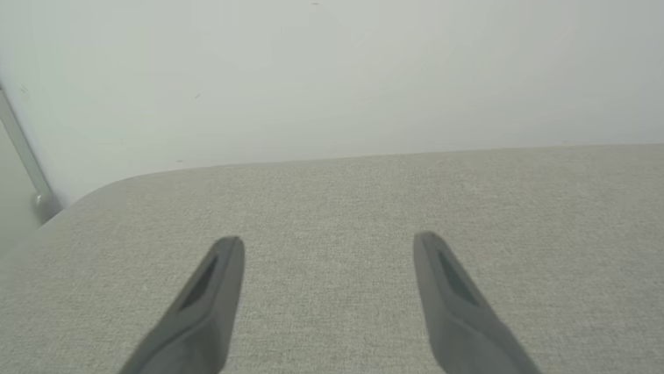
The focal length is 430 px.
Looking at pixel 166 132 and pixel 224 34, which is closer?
pixel 224 34

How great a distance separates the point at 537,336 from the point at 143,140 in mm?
721

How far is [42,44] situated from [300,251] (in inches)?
25.37

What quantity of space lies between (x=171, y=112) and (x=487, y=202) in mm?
565

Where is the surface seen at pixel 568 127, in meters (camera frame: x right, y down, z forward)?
(0.371, -0.093, 0.660)

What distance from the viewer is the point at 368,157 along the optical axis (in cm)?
52.0

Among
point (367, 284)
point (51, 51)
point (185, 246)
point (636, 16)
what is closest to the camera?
point (367, 284)

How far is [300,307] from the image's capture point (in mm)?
284

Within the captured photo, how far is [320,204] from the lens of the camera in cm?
40.7

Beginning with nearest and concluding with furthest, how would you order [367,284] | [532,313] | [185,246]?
1. [532,313]
2. [367,284]
3. [185,246]

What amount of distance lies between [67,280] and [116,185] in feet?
0.704

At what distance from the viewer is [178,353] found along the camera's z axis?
76 millimetres

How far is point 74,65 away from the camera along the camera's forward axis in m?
0.727

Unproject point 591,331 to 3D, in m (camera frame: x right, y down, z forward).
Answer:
(0.153, 0.084, 0.239)

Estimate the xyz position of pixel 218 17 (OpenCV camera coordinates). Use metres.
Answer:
(-0.166, -0.252, 0.661)

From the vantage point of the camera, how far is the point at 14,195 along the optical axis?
0.768 metres

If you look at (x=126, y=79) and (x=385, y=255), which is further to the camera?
(x=126, y=79)

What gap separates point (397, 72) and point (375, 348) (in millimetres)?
496

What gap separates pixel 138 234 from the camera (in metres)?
0.405

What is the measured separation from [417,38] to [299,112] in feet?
0.706

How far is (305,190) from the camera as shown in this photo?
0.449 meters

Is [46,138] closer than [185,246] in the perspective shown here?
No

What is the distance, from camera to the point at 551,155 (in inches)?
18.27
